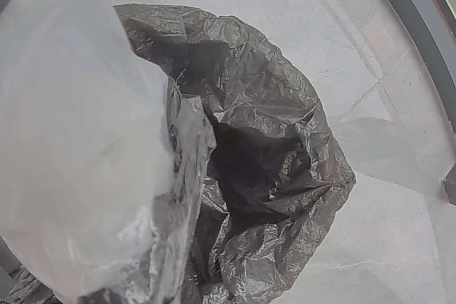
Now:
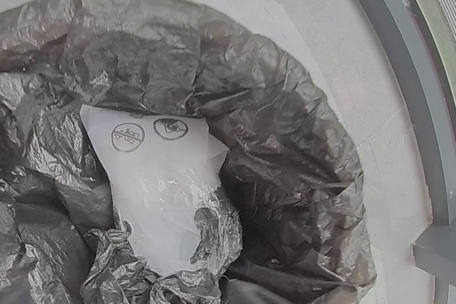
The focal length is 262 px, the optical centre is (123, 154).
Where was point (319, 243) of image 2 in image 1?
[309, 163]
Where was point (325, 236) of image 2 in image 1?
[312, 156]
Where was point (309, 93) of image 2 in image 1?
[265, 47]
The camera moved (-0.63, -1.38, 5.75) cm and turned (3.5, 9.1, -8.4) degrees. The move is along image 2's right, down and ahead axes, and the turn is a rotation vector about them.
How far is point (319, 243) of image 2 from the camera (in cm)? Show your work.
Same point in image 1: (309, 163)
Lens distortion: too large to triangulate
Estimated depth ≈ 10.4 cm
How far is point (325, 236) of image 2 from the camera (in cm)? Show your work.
Same point in image 1: (312, 156)
Lens distortion: too large to triangulate
Estimated depth ≈ 10.1 cm
